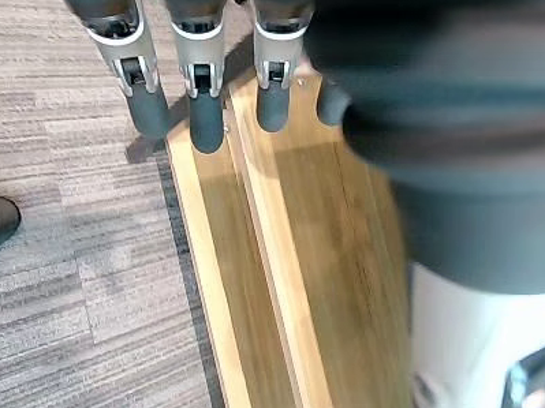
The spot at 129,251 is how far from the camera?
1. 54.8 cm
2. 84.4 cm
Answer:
1
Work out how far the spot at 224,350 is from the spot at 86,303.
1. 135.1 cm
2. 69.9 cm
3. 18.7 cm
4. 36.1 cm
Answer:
3
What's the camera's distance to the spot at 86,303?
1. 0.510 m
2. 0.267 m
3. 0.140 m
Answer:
1
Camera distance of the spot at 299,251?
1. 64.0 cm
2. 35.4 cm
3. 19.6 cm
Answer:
2
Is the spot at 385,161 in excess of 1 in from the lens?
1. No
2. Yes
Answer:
2
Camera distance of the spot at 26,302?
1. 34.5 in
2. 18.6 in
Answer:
2
